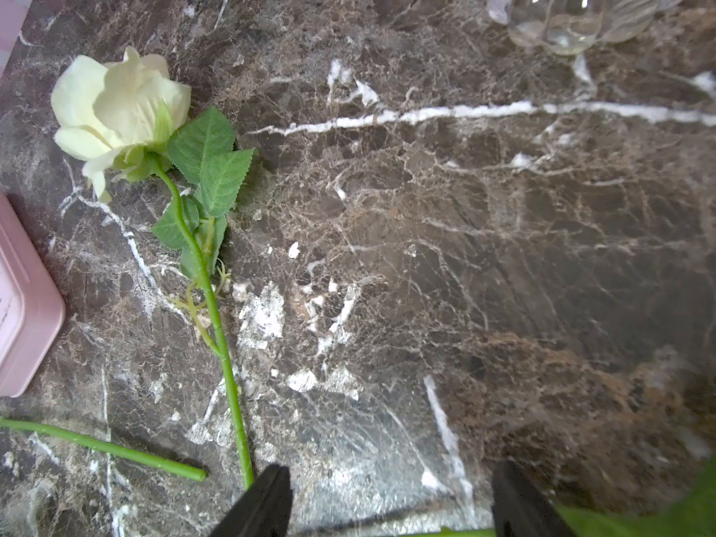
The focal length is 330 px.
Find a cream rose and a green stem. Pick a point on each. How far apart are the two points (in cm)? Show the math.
Cream rose: at (119, 105), depth ~ 19.7 cm
Green stem: at (194, 473), depth ~ 18.8 cm
Gap in the image plane ~ 20.7 cm
Depth gap = 19.7 - 18.8 = 0.9 cm
Distance = sqrt(gap in the image plane**2 + depth gap**2) = sqrt(20.7**2 + 0.9**2) = 20.7 cm
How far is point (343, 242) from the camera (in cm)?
18.2
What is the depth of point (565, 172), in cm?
14.6
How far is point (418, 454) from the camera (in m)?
0.151
